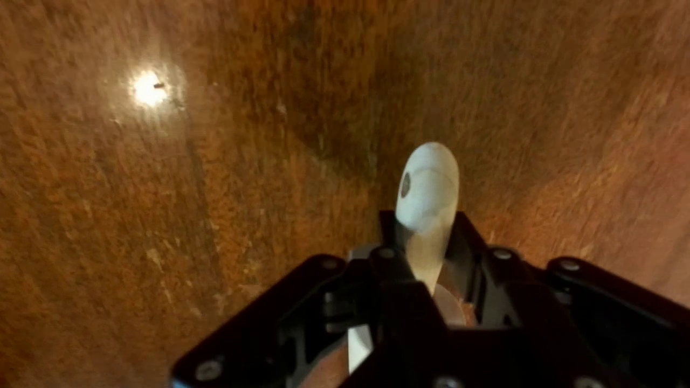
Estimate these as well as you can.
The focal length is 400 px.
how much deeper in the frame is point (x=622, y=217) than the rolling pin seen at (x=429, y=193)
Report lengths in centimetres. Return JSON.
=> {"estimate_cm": 8.5}
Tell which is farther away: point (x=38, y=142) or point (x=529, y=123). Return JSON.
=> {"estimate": "point (x=529, y=123)"}
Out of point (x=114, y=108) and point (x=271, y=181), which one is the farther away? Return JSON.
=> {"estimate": "point (x=271, y=181)"}
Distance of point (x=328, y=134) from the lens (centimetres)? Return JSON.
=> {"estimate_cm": 16.4}
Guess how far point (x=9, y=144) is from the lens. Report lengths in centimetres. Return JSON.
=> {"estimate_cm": 14.0}
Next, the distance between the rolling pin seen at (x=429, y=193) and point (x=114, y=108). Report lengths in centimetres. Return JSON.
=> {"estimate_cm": 11.7}
